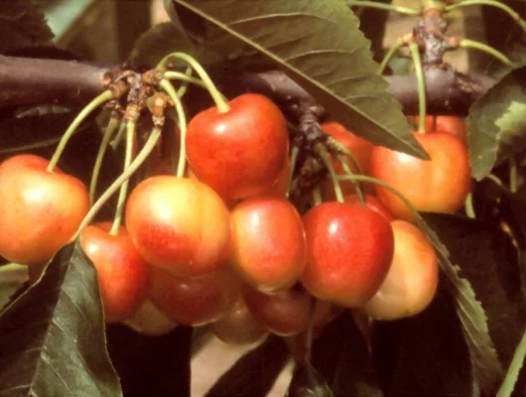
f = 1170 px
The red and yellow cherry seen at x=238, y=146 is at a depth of 24 cm.
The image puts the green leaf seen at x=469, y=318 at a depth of 29 cm.
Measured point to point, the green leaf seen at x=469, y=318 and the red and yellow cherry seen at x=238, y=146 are 8 cm apart.
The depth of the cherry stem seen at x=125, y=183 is 26 cm.
